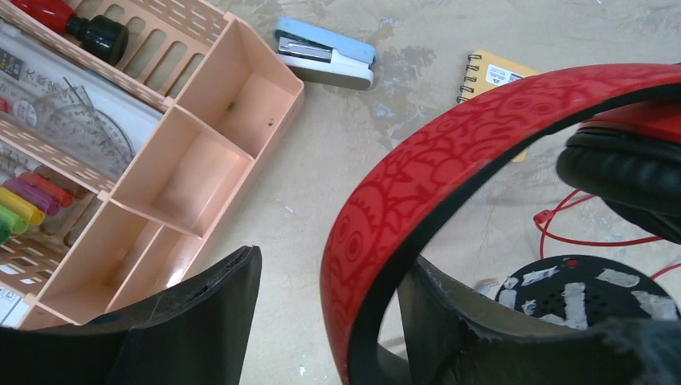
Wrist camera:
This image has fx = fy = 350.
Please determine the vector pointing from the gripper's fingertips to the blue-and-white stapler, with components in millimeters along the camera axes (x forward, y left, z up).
(187, 8, 157)

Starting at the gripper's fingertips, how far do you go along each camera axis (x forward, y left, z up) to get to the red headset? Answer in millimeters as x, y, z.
(-36, -98, 38)

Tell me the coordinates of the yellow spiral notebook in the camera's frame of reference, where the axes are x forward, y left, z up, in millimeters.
(363, -156, 131)

